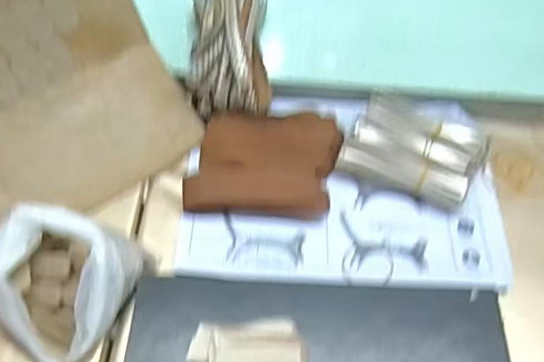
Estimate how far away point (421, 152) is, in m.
0.531
